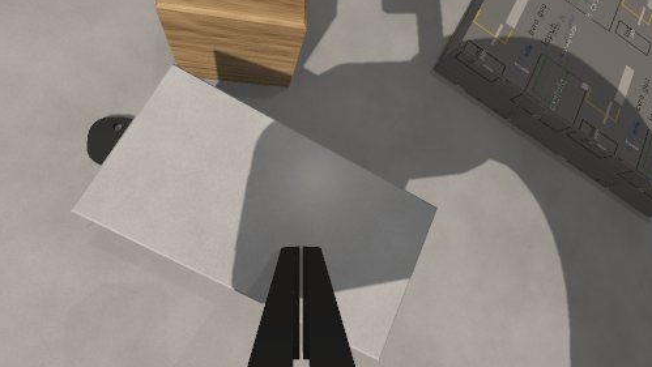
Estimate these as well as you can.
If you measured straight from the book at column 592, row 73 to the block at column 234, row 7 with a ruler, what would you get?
8.5 inches
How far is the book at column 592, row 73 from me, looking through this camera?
8.2 inches
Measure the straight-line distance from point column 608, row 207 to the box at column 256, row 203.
9.4 inches
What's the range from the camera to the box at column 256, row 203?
4.6 inches
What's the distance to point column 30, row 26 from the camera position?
6.3 inches
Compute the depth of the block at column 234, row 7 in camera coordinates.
5.0 inches
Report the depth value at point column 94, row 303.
5.9 inches
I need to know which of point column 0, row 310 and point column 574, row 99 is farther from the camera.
point column 574, row 99
